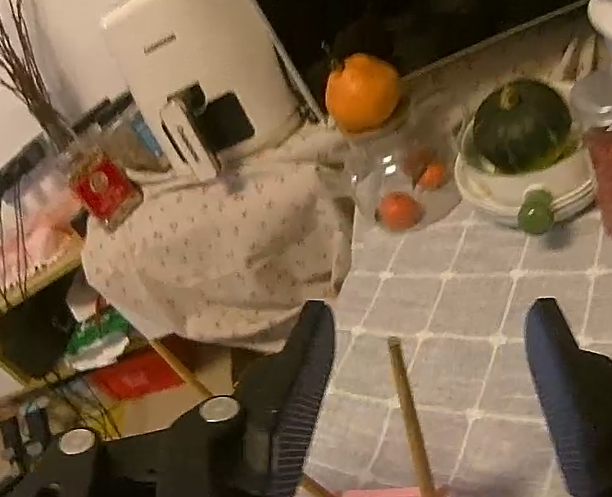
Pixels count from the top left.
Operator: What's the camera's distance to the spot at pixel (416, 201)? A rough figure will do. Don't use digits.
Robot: fifty-six centimetres
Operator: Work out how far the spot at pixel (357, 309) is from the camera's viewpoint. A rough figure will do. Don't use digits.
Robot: fifty-one centimetres
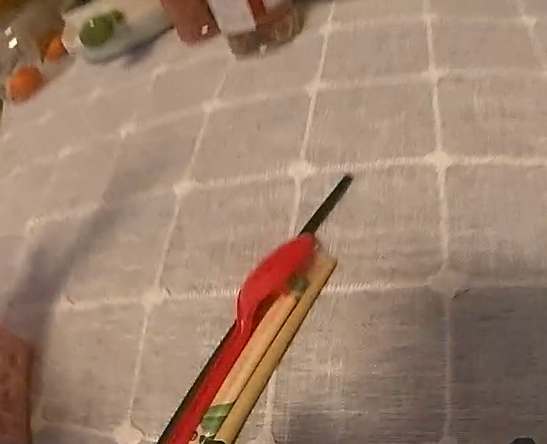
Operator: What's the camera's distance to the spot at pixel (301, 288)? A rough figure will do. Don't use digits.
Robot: eighteen centimetres
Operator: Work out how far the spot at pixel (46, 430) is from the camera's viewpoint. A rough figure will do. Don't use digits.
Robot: twenty centimetres
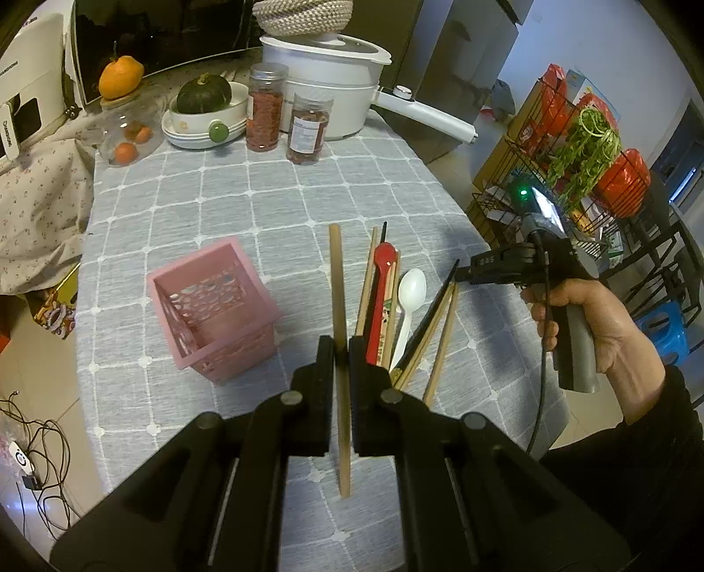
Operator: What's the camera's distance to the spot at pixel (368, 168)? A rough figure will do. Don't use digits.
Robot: forty-three centimetres
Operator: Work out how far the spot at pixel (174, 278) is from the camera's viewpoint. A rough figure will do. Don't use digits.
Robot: eighteen centimetres
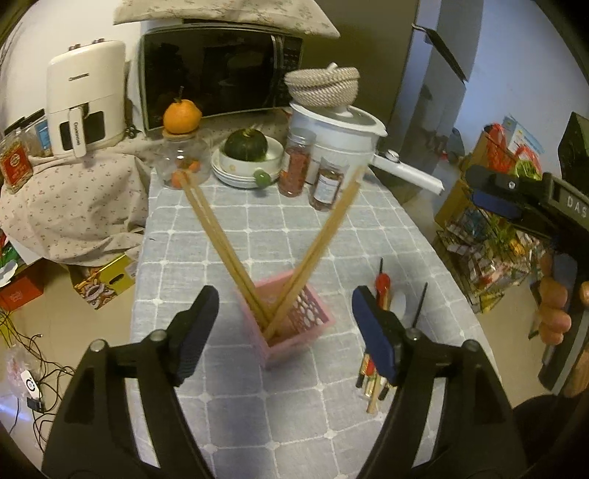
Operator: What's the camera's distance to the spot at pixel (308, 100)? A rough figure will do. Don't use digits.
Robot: forty-three centimetres
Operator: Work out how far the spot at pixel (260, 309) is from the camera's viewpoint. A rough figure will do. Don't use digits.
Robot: twenty-four centimetres
